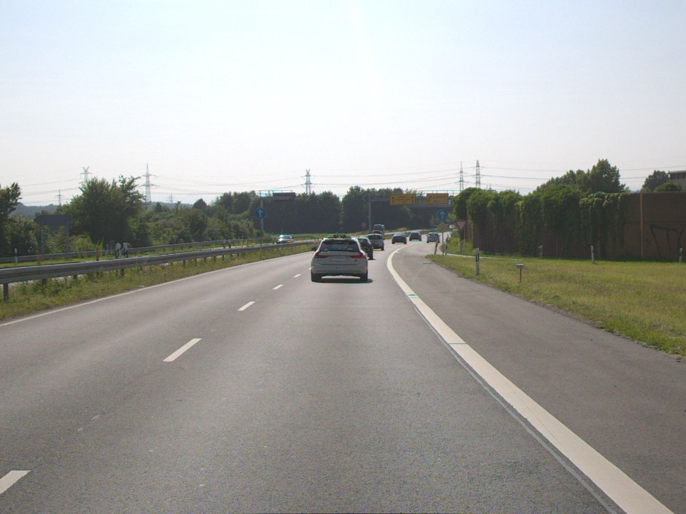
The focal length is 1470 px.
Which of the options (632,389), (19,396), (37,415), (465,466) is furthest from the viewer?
(632,389)

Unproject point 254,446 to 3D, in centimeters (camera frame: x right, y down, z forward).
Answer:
(-66, 139, 1080)

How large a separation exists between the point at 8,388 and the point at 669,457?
287 inches

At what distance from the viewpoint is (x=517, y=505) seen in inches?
334

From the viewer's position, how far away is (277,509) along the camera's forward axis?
27.4ft

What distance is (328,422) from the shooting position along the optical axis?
12.3 m

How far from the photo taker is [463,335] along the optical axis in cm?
2324

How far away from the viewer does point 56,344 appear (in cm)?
2100

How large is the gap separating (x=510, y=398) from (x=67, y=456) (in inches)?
206

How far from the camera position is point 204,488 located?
29.8 feet

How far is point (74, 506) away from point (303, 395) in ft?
19.7

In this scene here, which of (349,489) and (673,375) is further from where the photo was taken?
(673,375)

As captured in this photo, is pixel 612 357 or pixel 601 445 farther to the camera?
pixel 612 357

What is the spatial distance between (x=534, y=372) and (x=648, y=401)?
2904mm

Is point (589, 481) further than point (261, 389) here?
No

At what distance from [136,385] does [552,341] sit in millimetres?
8524

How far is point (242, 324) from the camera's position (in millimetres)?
26189

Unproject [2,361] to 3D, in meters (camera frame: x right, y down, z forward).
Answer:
(-4.23, 1.29, 18.23)

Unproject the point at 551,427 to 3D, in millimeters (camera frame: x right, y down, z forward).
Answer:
(1706, 1386, 12021)

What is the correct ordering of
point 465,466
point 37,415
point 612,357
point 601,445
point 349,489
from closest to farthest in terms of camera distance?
point 349,489, point 465,466, point 601,445, point 37,415, point 612,357

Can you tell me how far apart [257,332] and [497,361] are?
20.9 ft

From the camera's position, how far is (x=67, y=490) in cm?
888

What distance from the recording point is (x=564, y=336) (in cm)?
2282
